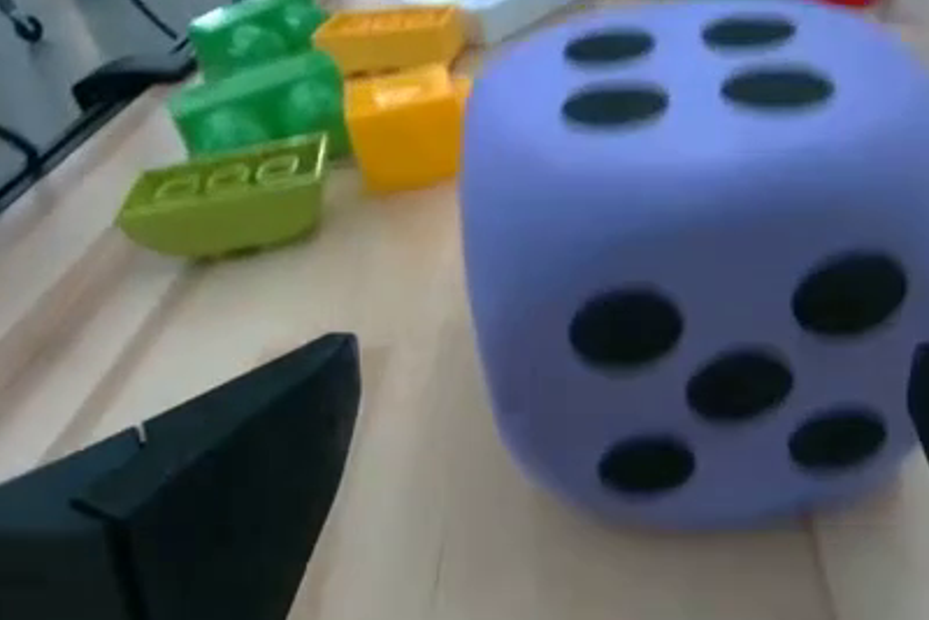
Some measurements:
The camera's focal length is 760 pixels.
To center the yellow brick at x=405, y=107 on the tool axis, the gripper moves 6.6 cm to the left and 0.8 cm up.
Looking down the gripper's axis, the fingertips are behind the yellow brick at x=405, y=107 by 15.7 cm.
Straight-line range from the fingertips to the die at x=718, y=198: 2.7 cm.
